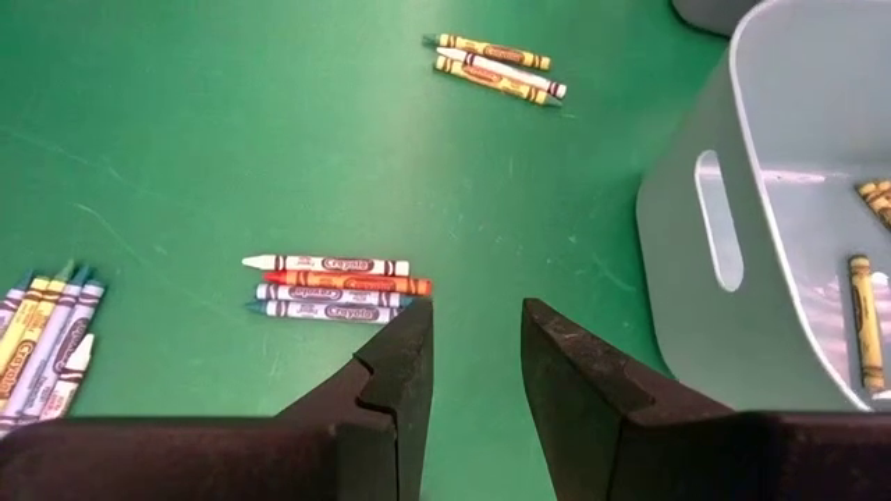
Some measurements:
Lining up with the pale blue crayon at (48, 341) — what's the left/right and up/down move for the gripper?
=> 21.2 centimeters left, then 7.0 centimeters down
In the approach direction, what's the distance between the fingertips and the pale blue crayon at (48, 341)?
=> about 10.0 centimeters
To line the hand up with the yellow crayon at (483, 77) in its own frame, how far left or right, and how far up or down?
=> 1.6 centimeters right, then 5.5 centimeters up
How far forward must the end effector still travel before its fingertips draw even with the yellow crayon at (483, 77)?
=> about 23.4 centimeters
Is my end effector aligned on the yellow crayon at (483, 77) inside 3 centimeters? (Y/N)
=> N
